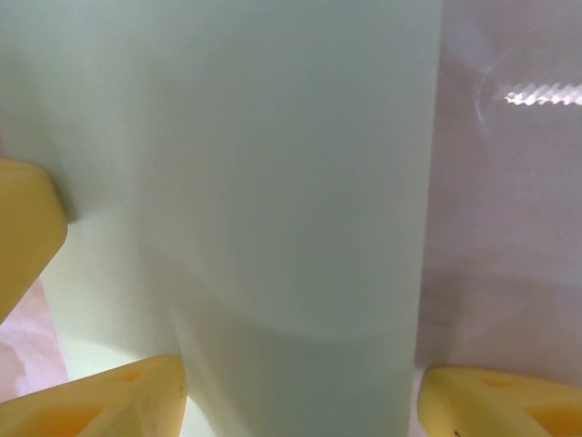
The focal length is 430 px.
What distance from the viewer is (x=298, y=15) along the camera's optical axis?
2.24 inches

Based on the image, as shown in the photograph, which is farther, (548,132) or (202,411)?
(202,411)

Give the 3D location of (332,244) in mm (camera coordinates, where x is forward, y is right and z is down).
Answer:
(69, 7, 4)

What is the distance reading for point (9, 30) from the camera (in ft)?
0.23

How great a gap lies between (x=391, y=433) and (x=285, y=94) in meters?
0.07

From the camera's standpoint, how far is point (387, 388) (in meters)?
0.08

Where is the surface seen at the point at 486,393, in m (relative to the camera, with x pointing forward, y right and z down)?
(0.070, 0.033, 0.030)

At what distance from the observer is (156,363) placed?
3.38 inches

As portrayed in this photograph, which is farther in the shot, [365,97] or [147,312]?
[147,312]

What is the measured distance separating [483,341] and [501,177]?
3.0cm

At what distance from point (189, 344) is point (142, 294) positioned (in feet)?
0.04

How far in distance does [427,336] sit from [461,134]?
0.118 ft

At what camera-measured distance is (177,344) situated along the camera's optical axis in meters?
0.09

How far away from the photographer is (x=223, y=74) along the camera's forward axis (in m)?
0.06

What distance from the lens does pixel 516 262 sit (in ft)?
0.22

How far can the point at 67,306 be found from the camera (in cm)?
9.2

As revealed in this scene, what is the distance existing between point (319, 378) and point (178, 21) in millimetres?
65

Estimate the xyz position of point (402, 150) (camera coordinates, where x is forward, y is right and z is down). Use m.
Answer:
(0.062, 0.017, -0.010)

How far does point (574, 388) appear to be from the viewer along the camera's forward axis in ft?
0.23

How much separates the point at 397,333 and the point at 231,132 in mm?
45
